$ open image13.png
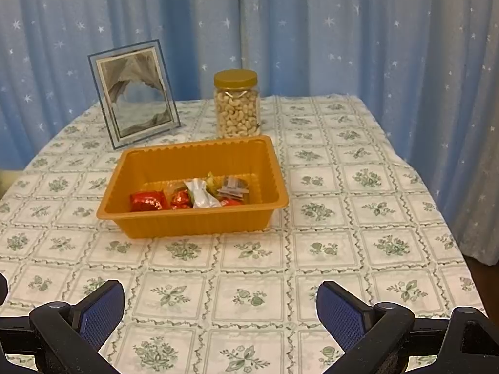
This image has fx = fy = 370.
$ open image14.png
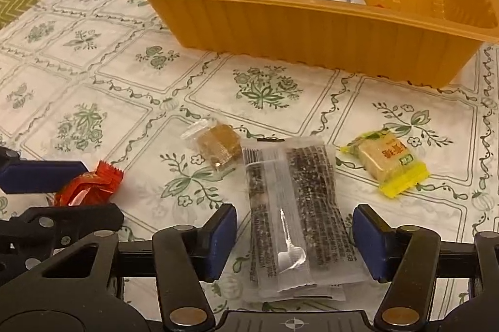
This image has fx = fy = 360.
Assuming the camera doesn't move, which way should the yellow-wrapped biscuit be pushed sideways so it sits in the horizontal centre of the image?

left

